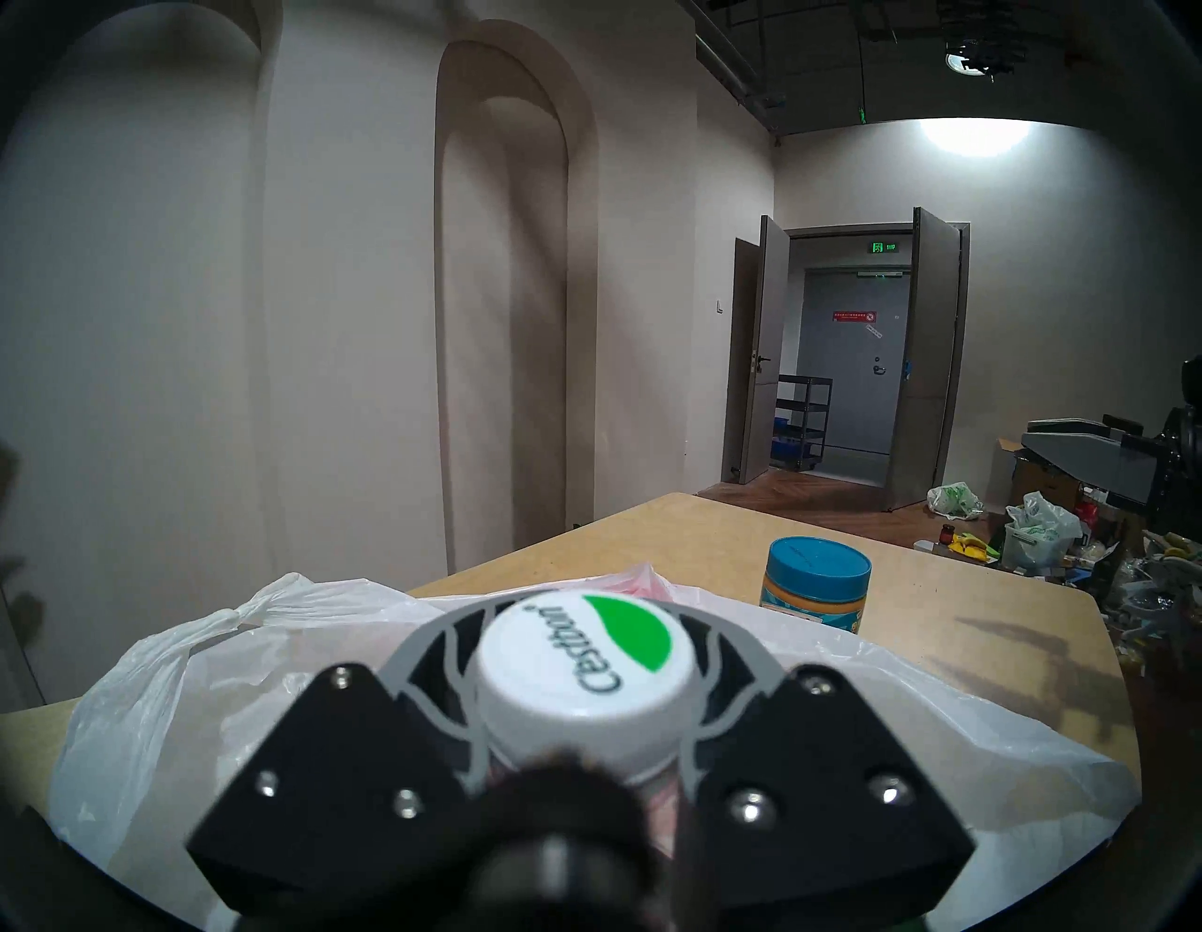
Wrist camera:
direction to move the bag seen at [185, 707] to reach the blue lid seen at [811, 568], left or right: right
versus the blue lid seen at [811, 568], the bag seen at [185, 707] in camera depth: closer
